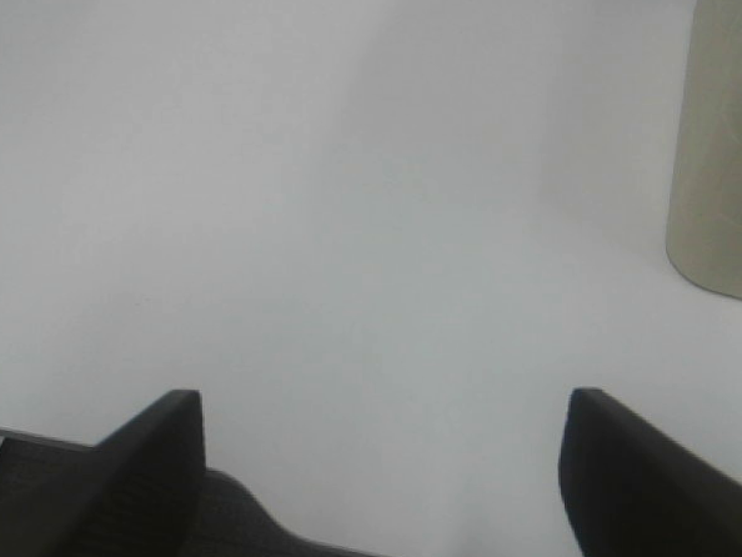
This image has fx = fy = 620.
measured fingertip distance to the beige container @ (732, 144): 0.279 meters
